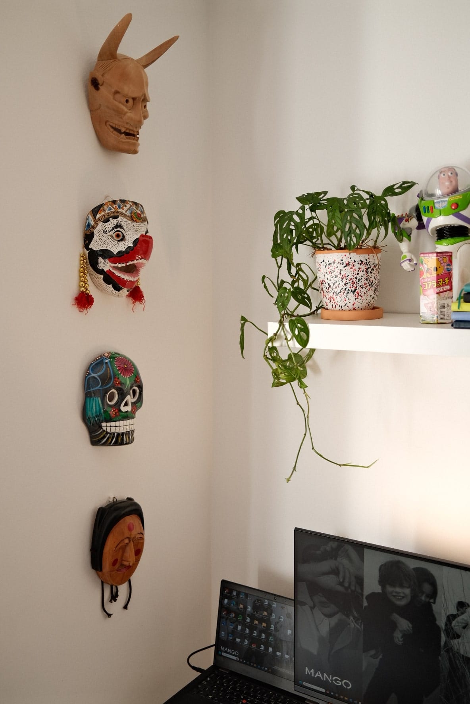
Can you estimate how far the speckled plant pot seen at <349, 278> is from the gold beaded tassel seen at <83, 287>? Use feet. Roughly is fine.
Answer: 2 feet
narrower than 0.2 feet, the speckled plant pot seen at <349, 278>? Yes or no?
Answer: No
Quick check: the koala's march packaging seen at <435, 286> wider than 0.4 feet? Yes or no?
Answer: No
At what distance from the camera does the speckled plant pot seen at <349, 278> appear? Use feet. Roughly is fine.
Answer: 5 feet
